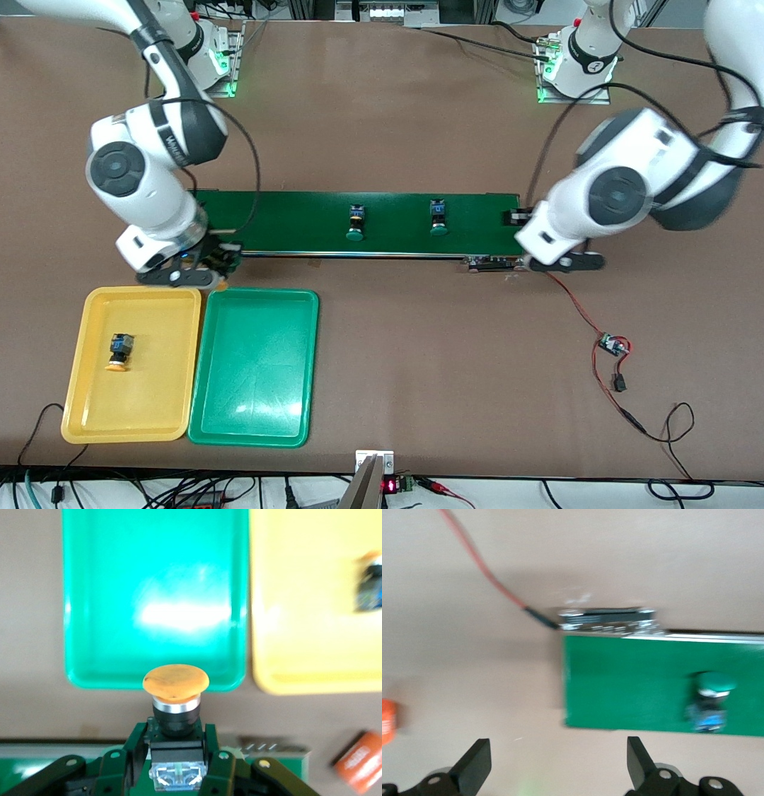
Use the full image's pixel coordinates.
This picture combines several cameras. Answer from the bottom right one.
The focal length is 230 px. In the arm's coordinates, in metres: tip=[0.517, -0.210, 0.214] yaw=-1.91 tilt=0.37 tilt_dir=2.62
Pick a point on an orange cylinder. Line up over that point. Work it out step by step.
Orange cylinder: pixel (387, 721)
Spot straight below the gripper: (574, 651)
Gap right in the picture ≈ -0.352 m
Gap up in the picture ≈ -0.161 m
Picture right, in the arm's axes = (cos(yaw), sin(yaw)) = (cos(-1.91), sin(-1.91)) = (-0.333, -0.943)
Picture up, in the arm's axes = (-sin(yaw), cos(yaw)) = (0.943, -0.333)
Move = gap right * picture right + gap up * picture up = -0.352 * (-0.333, -0.943) + (-0.161) * (0.943, -0.333) = (-0.035, 0.386) m
New position = tip + move = (0.517, -0.210) + (-0.035, 0.386) = (0.482, 0.176) m
Distance to move = sqrt((-0.035)^2 + 0.386^2) = 0.388 m
Already lined up (within 0.02 m)? 0.388 >= 0.02, so no
